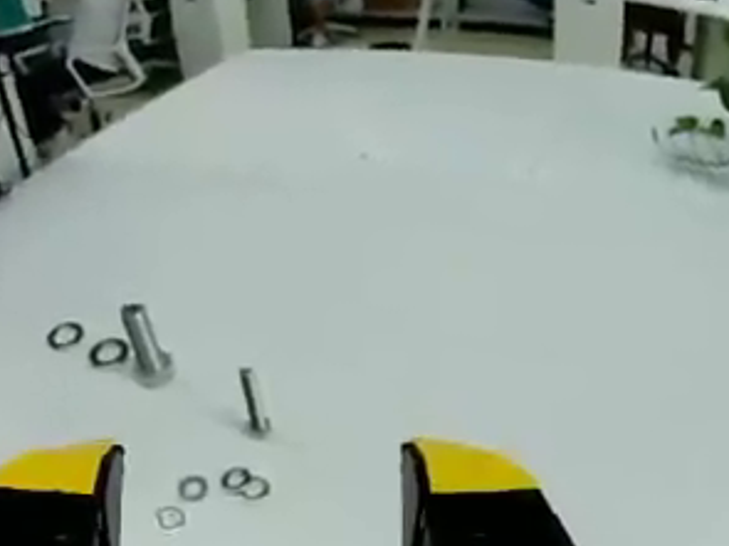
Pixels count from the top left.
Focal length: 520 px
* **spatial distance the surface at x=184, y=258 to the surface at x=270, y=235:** 9.1 cm
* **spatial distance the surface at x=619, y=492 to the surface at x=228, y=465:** 25.1 cm
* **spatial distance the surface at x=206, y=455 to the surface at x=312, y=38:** 427.3 cm
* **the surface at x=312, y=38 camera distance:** 404.6 cm
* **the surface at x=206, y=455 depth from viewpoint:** 31.7 cm
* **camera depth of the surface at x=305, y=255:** 49.7 cm
